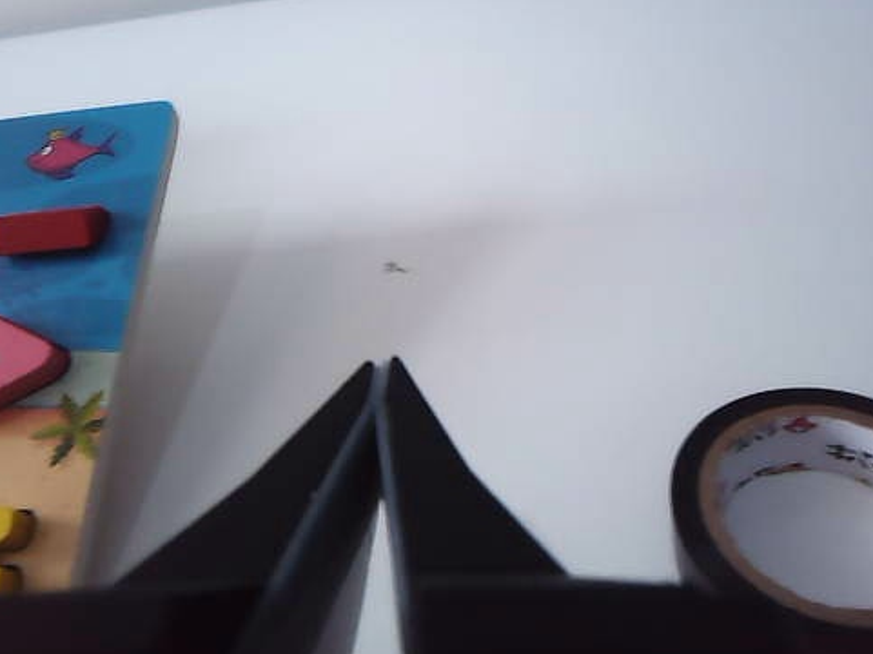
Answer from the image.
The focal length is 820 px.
Input: how much further does the gripper need to advance to be level with the black tape roll near x=835, y=524
(in inches)
Output: Roughly 1.2 inches
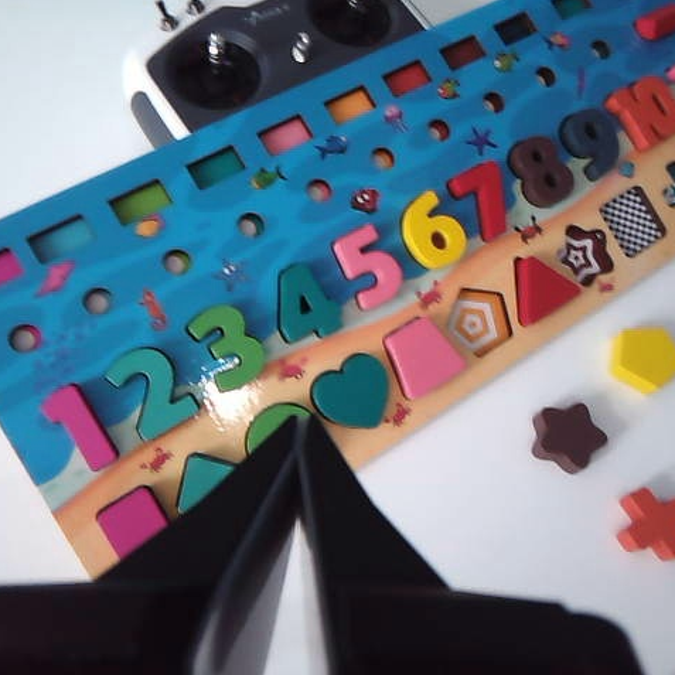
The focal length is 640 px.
Input: how much further does the gripper need to advance to be level with the remote controller near x=283, y=45
(in inches)
Output: Roughly 10.6 inches
